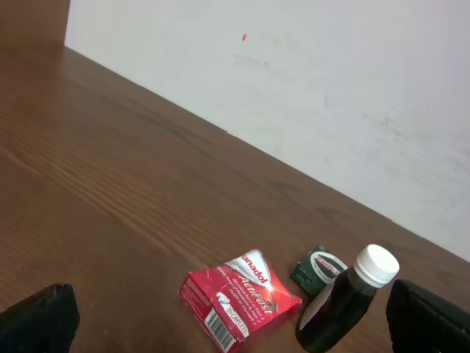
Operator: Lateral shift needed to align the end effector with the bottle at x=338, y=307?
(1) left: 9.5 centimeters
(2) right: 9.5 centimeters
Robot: 2
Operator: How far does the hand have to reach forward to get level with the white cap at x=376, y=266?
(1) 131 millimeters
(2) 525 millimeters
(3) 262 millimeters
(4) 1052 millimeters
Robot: 1
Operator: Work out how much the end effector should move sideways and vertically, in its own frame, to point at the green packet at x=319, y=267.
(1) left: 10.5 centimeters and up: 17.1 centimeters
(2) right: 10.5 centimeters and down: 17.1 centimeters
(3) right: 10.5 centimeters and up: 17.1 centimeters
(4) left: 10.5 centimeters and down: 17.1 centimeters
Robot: 2
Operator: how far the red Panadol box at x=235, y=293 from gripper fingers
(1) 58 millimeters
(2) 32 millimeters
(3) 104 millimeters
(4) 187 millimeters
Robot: 4
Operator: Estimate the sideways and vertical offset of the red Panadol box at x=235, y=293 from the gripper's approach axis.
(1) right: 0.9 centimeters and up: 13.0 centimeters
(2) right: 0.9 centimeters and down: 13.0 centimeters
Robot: 2
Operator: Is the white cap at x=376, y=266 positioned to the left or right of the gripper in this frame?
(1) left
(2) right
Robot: 2
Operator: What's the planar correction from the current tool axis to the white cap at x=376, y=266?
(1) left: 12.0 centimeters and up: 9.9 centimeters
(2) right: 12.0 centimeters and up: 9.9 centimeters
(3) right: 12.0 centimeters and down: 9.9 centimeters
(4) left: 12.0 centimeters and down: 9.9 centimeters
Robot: 3
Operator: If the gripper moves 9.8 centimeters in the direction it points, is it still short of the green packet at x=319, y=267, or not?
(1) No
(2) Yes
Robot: 2
